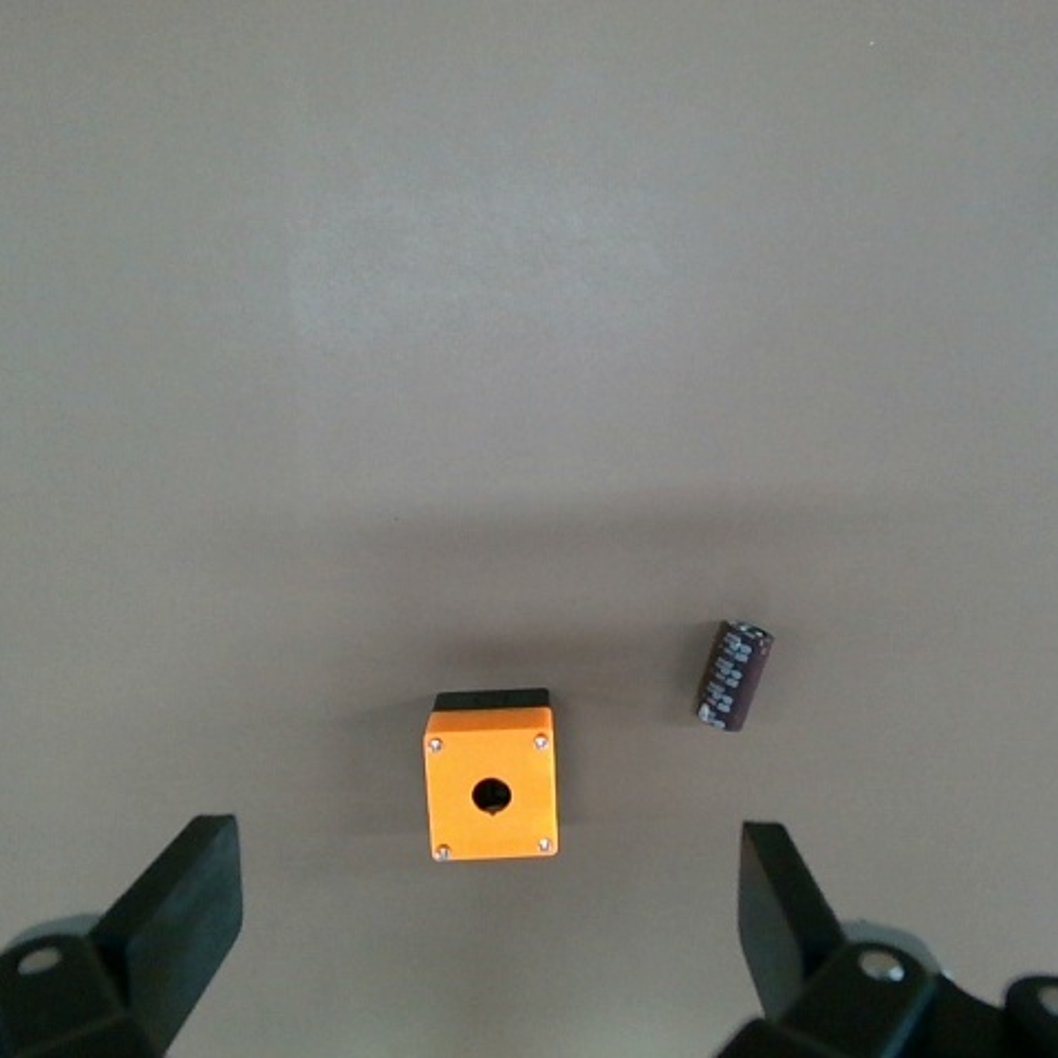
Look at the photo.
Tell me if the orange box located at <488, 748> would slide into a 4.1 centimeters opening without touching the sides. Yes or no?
no

